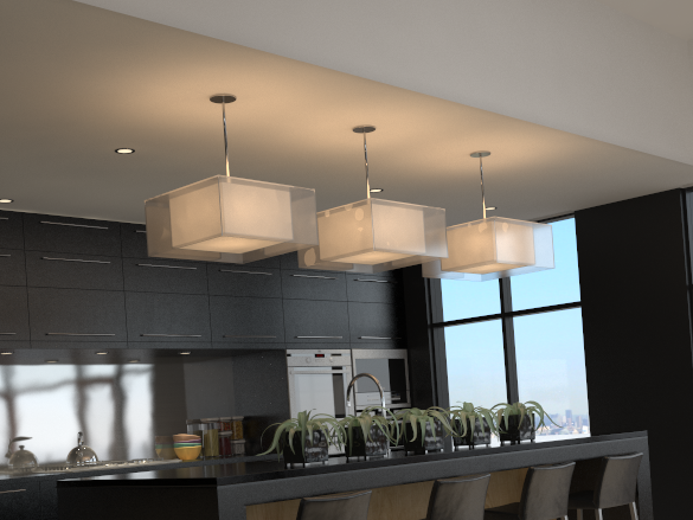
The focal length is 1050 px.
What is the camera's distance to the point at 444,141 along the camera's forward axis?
19.2 feet

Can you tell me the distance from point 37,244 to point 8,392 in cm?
115

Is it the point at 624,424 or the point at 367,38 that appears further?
the point at 624,424

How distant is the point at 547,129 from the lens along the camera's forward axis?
18.9ft

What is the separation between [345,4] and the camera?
4.72 m

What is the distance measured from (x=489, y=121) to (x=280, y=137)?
1.09 m

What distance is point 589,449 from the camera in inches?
217

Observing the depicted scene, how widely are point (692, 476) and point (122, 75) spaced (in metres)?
4.89

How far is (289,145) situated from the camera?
18.8 feet

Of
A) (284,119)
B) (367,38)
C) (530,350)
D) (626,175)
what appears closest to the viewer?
(367,38)

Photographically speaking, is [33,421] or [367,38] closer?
[367,38]

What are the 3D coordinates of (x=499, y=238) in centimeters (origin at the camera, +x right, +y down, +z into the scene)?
(83, -11, 572)

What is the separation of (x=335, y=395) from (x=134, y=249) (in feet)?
6.98

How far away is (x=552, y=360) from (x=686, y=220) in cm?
154

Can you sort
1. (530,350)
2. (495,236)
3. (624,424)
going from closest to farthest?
(495,236) → (624,424) → (530,350)

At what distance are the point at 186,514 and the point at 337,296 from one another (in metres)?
4.88

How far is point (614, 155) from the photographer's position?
6.42 m

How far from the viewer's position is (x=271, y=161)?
6.06m

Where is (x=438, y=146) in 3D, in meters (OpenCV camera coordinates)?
(0.52, -0.63, 5.95)

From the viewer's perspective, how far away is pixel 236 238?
15.2 ft

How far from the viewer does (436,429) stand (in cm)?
504

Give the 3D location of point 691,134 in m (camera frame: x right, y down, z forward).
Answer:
(2.23, -0.80, 6.85)

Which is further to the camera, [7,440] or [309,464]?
[7,440]
